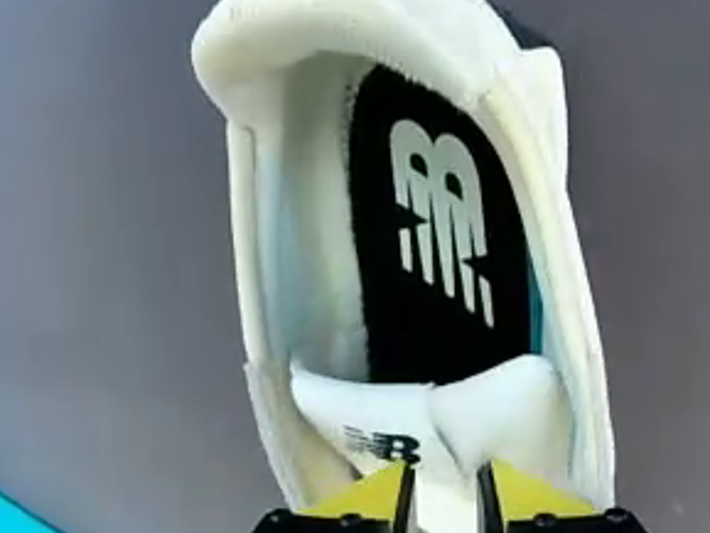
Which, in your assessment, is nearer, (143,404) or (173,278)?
(173,278)

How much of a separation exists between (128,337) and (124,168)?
83 millimetres

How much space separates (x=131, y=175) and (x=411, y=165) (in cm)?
14.5

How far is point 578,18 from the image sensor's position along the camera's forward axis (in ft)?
0.519

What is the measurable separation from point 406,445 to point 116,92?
20.5 centimetres

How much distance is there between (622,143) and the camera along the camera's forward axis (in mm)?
163

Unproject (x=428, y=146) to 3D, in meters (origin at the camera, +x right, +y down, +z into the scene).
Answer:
(0.020, -0.034, 0.143)

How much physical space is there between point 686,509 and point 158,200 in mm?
279

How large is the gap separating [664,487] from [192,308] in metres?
0.226

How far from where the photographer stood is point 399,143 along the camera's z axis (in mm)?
147

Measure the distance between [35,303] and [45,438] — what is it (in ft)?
0.325

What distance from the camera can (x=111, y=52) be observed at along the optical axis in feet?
0.709

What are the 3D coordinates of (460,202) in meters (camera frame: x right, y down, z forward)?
(0.029, -0.018, 0.142)

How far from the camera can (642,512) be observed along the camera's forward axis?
0.190 metres

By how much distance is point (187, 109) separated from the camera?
209 mm

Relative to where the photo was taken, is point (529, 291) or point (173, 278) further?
point (173, 278)

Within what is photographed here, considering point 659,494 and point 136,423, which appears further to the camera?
point 136,423

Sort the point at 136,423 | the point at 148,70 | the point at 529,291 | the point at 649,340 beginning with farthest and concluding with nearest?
the point at 136,423 > the point at 148,70 > the point at 649,340 > the point at 529,291

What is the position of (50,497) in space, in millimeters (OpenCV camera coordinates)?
(-236, 167, 313)

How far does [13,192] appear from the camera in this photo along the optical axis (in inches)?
10.03

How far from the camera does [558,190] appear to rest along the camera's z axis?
98mm

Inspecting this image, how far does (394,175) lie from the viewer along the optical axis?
0.151 m

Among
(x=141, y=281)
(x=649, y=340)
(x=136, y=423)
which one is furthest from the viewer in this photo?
(x=136, y=423)
